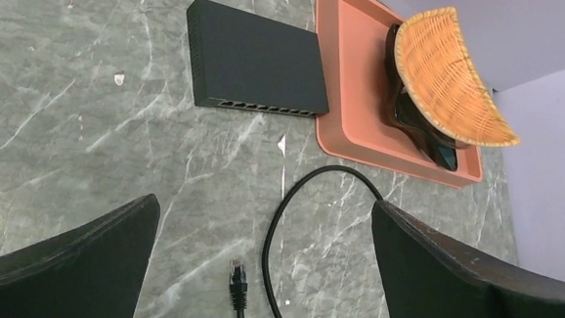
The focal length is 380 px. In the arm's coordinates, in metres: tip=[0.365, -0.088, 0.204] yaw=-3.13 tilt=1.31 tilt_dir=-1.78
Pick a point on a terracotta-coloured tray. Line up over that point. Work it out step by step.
Terracotta-coloured tray: pixel (354, 22)
Going straight down, the gripper lands at: (113, 249)
Error right in the image: about 0.264 m
Error up in the image: about 0.330 m
Image right, in the arm's axes = (cos(yaw), sin(yaw)) = (cos(-3.13), sin(-3.13)) = (-1.000, -0.012)
Image up, in the arm's axes = (-sin(yaw), cos(yaw)) = (0.012, -1.000)
Move = error right * image right + error up * image up = 0.264 * (-1.000, -0.012) + 0.330 * (0.012, -1.000) = (-0.260, -0.333) m
Target = tip + move = (0.365, -0.088) + (-0.260, -0.333) = (0.105, -0.421) m
Distance to move = sqrt((-0.260)^2 + (-0.333)^2) = 0.422 m
Lined up before the move (within 0.02 m)? 0.422 >= 0.02, so no
